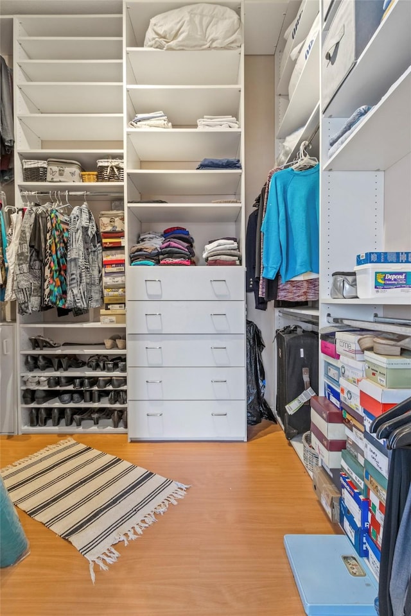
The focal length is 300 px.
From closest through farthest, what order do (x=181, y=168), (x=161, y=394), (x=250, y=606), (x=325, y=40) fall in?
1. (x=250, y=606)
2. (x=325, y=40)
3. (x=161, y=394)
4. (x=181, y=168)

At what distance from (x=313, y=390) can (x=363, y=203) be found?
1.08 metres

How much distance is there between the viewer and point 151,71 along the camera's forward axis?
6.63 ft

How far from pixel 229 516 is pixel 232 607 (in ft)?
1.21

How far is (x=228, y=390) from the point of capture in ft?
6.29

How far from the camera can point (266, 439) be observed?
197cm

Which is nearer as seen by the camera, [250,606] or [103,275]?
[250,606]

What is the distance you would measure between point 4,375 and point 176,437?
49.2 inches

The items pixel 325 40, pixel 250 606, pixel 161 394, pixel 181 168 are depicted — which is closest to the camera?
pixel 250 606

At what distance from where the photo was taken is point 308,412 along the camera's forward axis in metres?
1.87

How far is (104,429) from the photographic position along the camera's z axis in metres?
2.06

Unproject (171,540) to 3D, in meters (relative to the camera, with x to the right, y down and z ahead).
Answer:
(-0.13, 0.90, 1.16)

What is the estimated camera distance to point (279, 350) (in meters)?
2.05

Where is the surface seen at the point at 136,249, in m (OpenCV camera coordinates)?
(-0.47, -0.39, 2.02)

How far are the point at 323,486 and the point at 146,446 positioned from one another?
109 cm

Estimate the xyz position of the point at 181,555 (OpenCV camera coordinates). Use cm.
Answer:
(-9, 90, 109)

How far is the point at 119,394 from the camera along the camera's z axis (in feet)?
6.89

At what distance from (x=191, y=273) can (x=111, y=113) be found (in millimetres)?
1314

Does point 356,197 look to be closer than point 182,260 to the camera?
Yes

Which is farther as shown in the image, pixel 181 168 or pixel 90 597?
pixel 181 168

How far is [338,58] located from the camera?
1.16 meters

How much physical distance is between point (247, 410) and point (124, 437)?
882 millimetres

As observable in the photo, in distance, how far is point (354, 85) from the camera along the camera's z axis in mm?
1147
